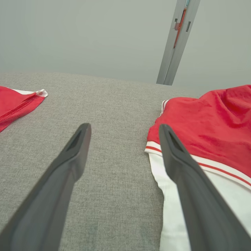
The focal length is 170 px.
Input: Tell me the distance between the camera and the spot at pixel column 157, row 164.
a. 14.8 cm b. 46.9 cm c. 21.7 cm d. 31.9 cm
Output: c
Input: Depth estimate for the spot at pixel column 2, row 103, please.
a. 26.7 cm b. 18.1 cm
Output: a
Input: Need depth of the spot at pixel column 0, row 92 from the camera.
a. 28.4 cm b. 134.8 cm c. 80.2 cm d. 47.7 cm
Output: a
Input: What is the distance between the camera and the spot at pixel column 26, row 174?
a. 35.5 cm b. 67.2 cm c. 127.3 cm d. 18.7 cm
Output: d
Input: Of the spot at pixel column 19, row 140 and the spot at pixel column 216, row 196, which one is farther from the camera?
a. the spot at pixel column 216, row 196 b. the spot at pixel column 19, row 140
Output: b
Input: Next, the distance between the spot at pixel column 157, row 164 and the spot at pixel column 216, row 196.
a. 1.6 cm b. 15.5 cm c. 7.2 cm d. 3.4 cm
Output: b
Input: What's the 3D distance the spot at pixel column 26, row 174 to the spot at pixel column 19, row 140?
a. 9.4 cm b. 5.7 cm c. 15.7 cm
Output: b
Input: Please tell me the depth of the spot at pixel column 20, row 158 as seen from the camera.
a. 10.6 cm b. 20.1 cm
Output: b
